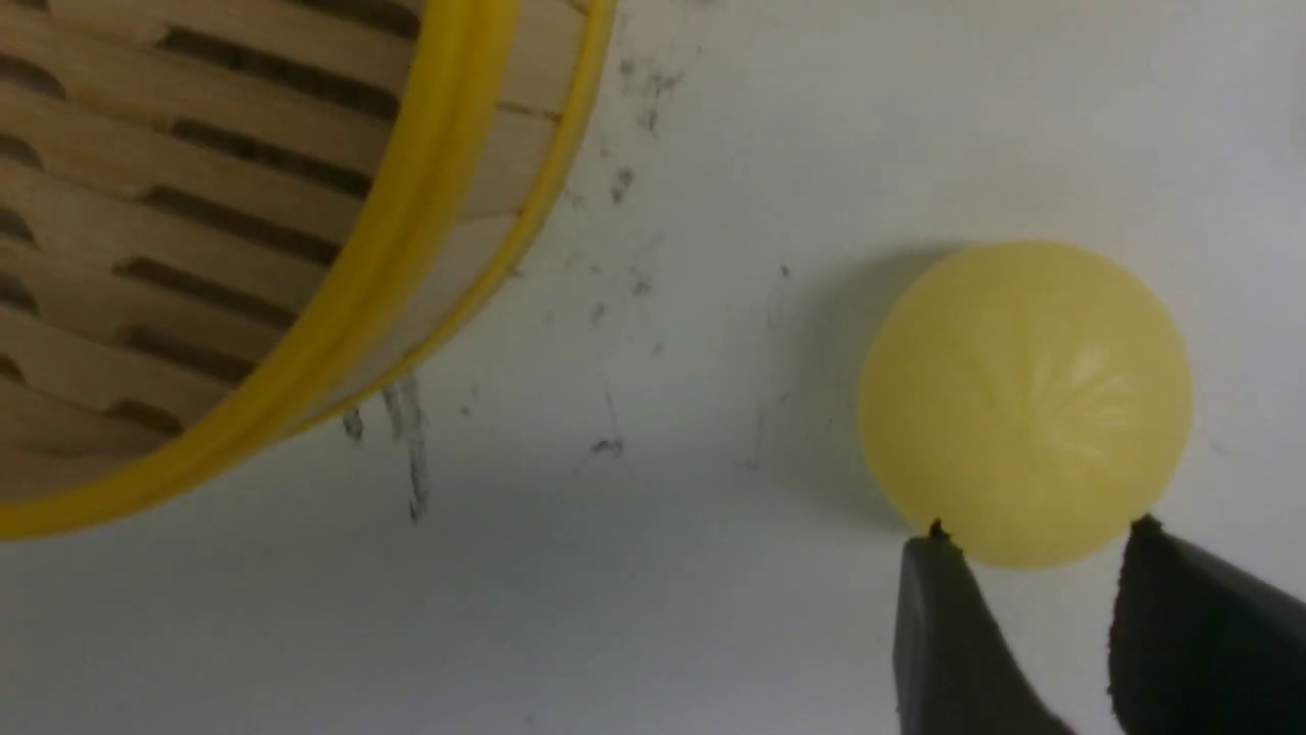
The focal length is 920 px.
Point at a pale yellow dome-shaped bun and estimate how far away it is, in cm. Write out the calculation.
Location: (1026, 379)
Endpoints: (1026, 243), (1026, 568)
Span in pixels = 568 - 243 = 325 px
Actual span ≈ 5.5 cm
Depth = focal length · actual span / span in pixels = 920 · 5.5 / 325 = 15.6 cm
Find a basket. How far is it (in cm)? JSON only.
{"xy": [269, 223], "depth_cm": 17.6}
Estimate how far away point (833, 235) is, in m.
0.184
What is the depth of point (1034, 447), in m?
0.148
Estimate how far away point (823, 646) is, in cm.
20.0
